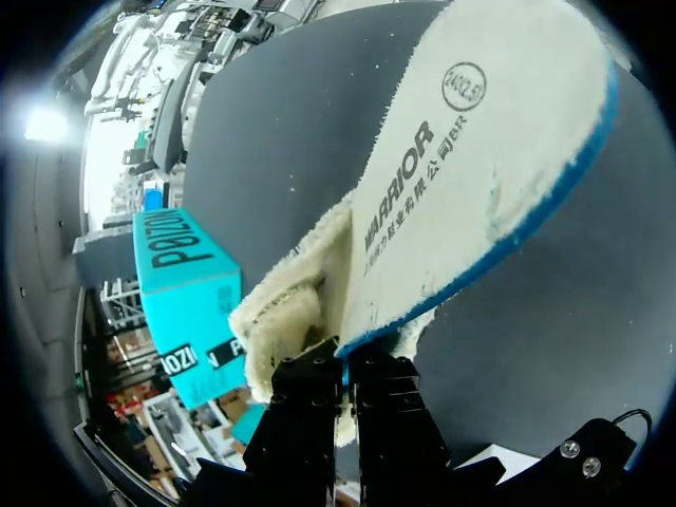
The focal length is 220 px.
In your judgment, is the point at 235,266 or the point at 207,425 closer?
the point at 235,266

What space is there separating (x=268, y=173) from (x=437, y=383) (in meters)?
0.27

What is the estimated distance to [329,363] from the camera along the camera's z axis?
0.271 feet

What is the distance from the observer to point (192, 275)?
25.0cm

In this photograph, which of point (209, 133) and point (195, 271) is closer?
point (195, 271)

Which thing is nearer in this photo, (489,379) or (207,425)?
(489,379)

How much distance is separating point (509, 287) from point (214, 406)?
2.28 meters

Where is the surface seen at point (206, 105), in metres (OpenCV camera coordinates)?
(-0.332, -0.372, 0.364)

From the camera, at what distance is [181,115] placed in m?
0.68

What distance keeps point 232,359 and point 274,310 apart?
33.1cm

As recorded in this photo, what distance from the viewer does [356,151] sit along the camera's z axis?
16.5 centimetres

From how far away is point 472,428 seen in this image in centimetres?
13.5

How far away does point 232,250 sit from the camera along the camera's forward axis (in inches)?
12.39

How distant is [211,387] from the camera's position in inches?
12.55

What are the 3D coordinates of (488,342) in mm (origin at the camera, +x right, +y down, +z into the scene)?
(102, 59, 126)

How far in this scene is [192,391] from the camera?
280mm

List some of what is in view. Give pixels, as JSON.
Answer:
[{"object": "insole", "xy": [465, 180]}]

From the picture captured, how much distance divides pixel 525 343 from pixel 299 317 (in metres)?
0.15
